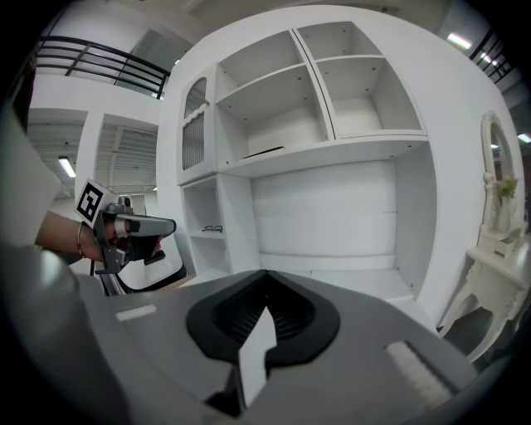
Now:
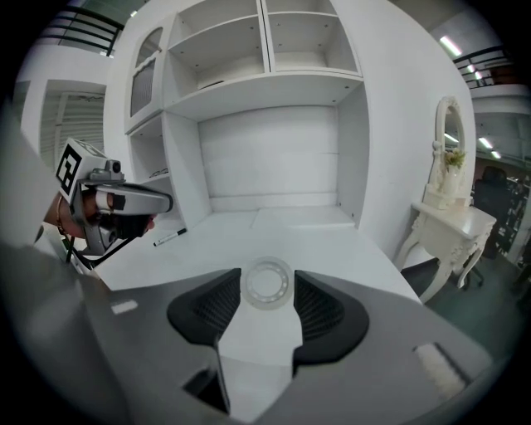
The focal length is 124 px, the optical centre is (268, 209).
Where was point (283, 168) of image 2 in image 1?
[339, 230]
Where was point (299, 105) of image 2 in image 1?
[356, 161]
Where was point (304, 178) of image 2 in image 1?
[360, 240]
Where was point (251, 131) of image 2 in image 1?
[306, 190]
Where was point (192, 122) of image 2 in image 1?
[245, 179]
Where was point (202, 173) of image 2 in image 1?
[253, 229]
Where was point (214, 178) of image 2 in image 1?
[265, 234]
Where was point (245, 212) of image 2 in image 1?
[295, 272]
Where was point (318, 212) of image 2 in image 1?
[375, 278]
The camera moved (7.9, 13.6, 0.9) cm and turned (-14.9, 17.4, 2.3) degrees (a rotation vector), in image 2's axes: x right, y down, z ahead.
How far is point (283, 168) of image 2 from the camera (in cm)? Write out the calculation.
In image 1: (339, 230)
Lens distortion: too large to triangulate
Depth by eye ≈ 59.4 cm
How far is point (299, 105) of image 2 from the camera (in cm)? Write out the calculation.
In image 1: (356, 161)
Lens distortion: too large to triangulate
Depth by eye ≈ 46.2 cm
